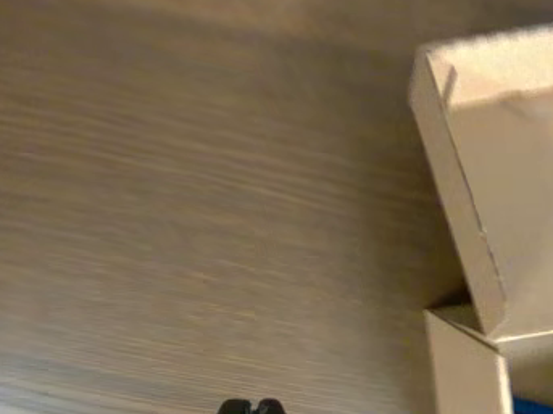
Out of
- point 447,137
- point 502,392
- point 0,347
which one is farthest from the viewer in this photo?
point 0,347

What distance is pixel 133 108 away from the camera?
0.33 meters

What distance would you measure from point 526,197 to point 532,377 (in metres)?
0.14

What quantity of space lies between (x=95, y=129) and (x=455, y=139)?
8.37 inches

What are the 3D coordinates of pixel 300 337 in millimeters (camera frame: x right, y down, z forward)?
(15, 83, 328)

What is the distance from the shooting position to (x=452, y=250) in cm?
33.1

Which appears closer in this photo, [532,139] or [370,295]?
[532,139]

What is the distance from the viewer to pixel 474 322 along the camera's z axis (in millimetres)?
270

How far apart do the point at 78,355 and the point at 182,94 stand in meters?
0.18

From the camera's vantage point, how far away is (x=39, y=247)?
325 millimetres

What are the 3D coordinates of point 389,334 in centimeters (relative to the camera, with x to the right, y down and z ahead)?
(7.1, 8.1, 33.0)

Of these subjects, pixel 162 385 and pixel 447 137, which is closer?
pixel 447 137

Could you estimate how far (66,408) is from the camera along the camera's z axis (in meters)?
0.32

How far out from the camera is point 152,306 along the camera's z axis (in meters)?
0.33

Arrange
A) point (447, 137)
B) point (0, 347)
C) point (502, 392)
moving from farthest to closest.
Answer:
point (0, 347), point (447, 137), point (502, 392)

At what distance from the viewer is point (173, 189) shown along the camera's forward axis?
1.076 ft

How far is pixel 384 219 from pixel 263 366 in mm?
120

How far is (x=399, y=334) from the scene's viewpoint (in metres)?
0.33

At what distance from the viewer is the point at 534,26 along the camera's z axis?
335mm

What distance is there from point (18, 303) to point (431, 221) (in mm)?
267

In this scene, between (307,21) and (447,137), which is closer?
(447,137)

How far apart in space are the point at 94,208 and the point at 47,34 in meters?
0.11

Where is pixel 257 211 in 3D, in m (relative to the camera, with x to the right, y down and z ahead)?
(-0.012, 0.003, 0.329)
